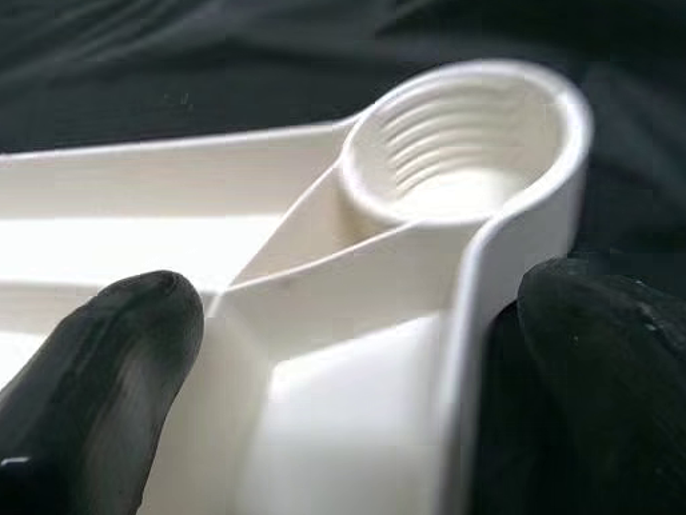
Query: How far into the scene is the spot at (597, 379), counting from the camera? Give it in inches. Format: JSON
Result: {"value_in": 3.0}
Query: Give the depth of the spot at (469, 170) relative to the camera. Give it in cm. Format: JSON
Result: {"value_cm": 13.9}
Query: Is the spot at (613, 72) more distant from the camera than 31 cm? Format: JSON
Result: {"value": false}
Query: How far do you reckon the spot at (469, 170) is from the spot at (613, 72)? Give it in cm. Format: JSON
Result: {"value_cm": 7.6}
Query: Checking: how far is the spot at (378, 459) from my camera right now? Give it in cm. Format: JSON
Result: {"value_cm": 11.8}
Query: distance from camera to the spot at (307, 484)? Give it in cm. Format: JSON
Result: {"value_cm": 12.1}
